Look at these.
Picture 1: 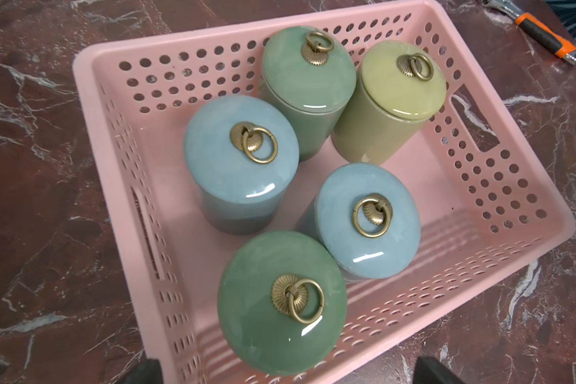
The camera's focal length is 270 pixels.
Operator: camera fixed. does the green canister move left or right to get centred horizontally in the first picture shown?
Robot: Left.
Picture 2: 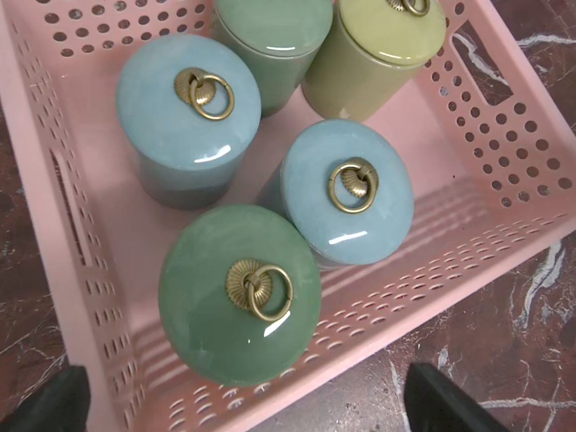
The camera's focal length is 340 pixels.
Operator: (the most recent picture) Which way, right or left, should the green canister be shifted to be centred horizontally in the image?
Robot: Left.
